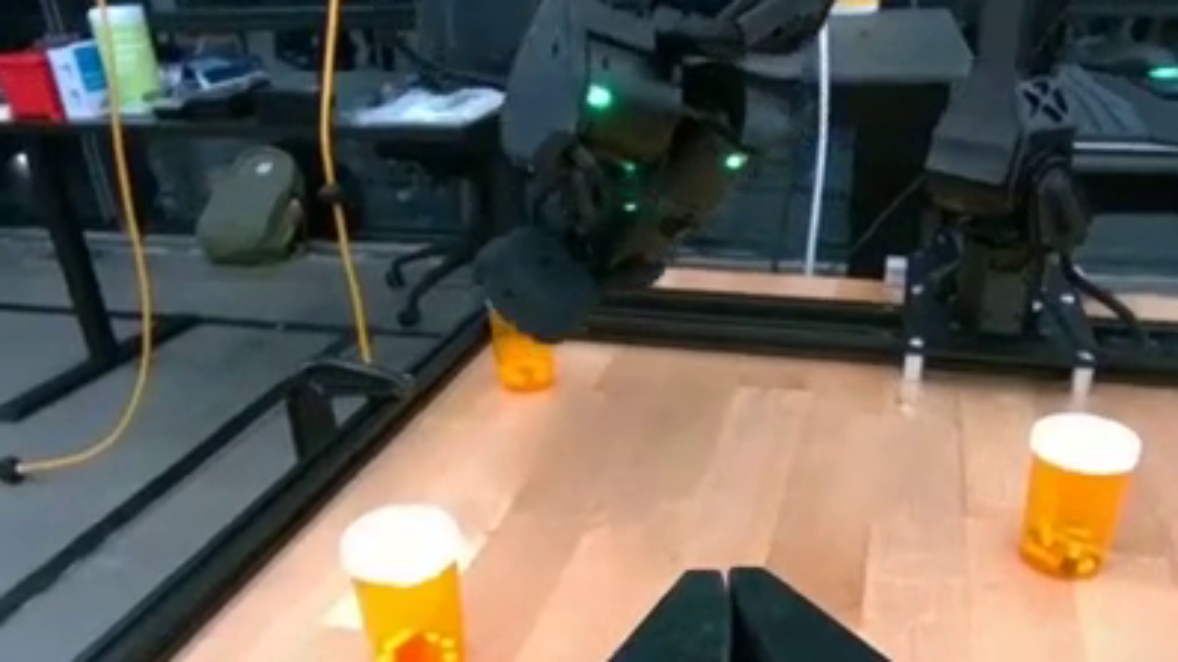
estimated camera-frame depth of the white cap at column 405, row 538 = 379 mm
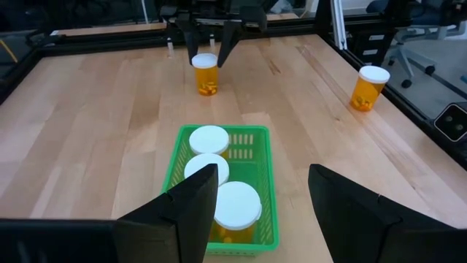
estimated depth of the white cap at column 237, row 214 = 206 mm
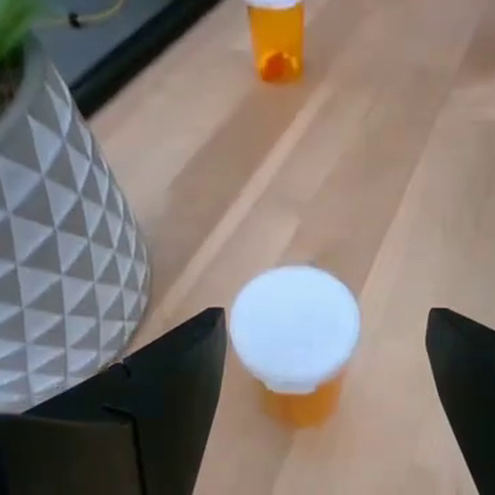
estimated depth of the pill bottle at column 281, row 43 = 328 mm
